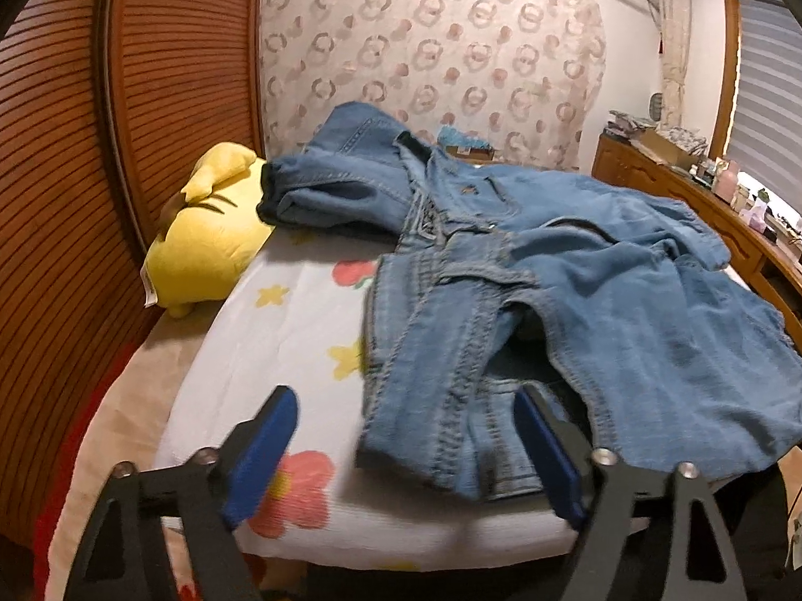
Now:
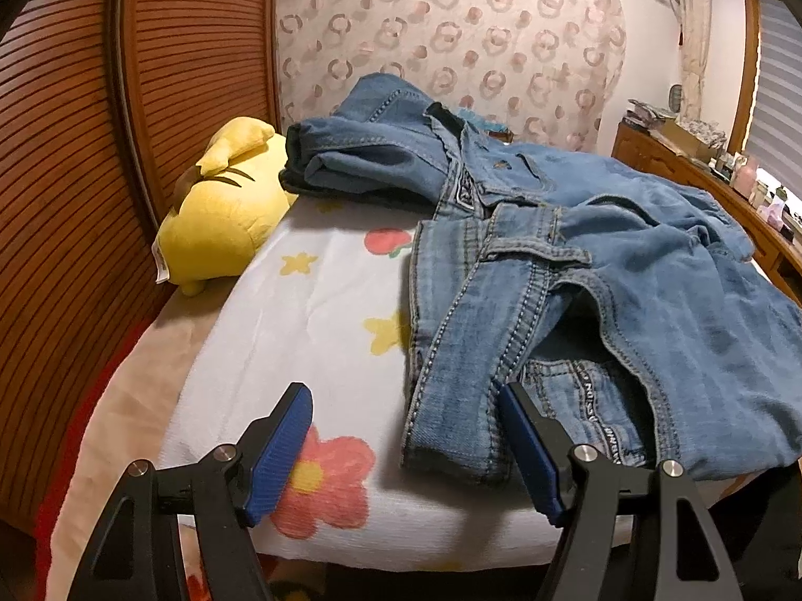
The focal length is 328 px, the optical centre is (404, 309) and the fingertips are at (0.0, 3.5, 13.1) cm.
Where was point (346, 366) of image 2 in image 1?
[311, 390]
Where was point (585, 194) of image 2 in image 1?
[548, 215]
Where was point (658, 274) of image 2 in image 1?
[612, 293]
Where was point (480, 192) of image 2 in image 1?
[443, 221]
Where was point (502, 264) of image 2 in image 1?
[454, 287]
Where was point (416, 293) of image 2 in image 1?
[373, 324]
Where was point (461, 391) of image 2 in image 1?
[413, 404]
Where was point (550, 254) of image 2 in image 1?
[499, 276]
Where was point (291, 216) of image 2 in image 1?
[267, 249]
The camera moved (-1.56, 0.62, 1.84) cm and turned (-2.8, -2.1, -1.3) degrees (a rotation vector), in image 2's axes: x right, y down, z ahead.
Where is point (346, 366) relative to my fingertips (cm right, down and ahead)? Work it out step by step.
Match in image 1: (311, 390)
Lens distortion: too large to triangulate
Depth by eye ~ 14.0 cm
Right of the camera = (x - centre x) * depth / focal length = (346 - 404) * 14.0 / 328 = -2.5 cm
Down from the camera = (y - centre y) * depth / focal length = (366 - 309) * 14.0 / 328 = 2.4 cm
Offset = (right, down, depth) - fingertips = (-2.5, 2.4, 14.0) - (0.0, 3.5, 13.1) = (-2.5, -1.1, 0.9) cm
Between the fingers? maybe
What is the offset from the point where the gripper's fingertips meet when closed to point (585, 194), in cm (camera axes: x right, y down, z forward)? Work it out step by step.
Match in image 1: (548, 215)
Lens distortion: too large to triangulate
Depth by eye ~ 26.9 cm
Right of the camera ~ 17.6 cm
Down from the camera ~ -11.2 cm
Offset = (right, down, depth) - fingertips = (17.6, -11.2, 26.9) - (0.0, 3.5, 13.1) = (17.6, -14.7, 13.8) cm
Between the fingers? no
